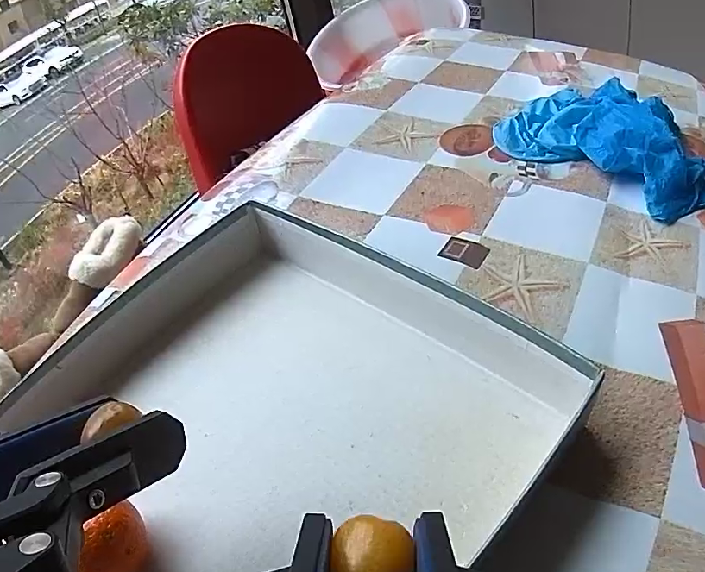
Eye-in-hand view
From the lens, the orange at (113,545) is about 16 centimetres away.
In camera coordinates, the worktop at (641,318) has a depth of 24 centimetres.
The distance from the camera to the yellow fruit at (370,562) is 10 centimetres.
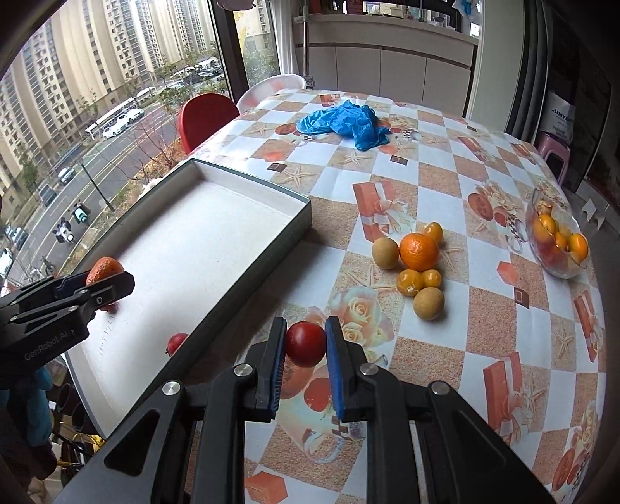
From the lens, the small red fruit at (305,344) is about 11 centimetres away.
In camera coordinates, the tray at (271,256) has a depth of 20 centimetres.
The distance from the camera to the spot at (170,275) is 22 centimetres.
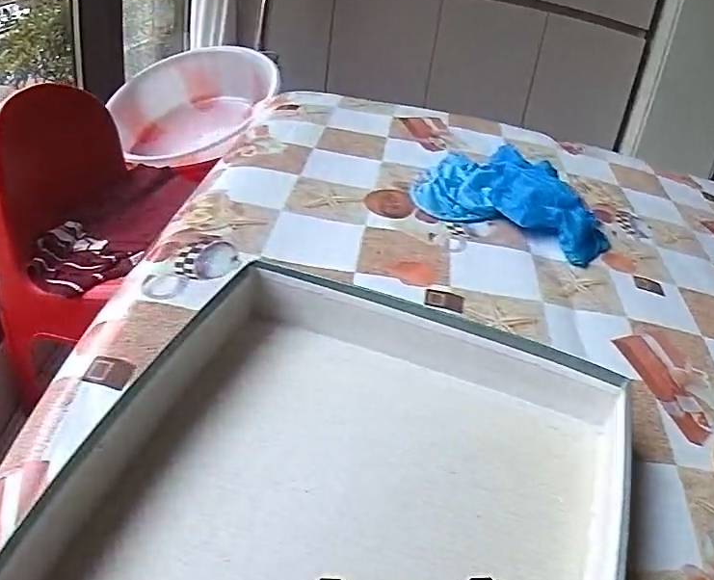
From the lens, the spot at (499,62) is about 158 centimetres away.
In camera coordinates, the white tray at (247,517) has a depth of 23 centimetres.
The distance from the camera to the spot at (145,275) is 36 centimetres.
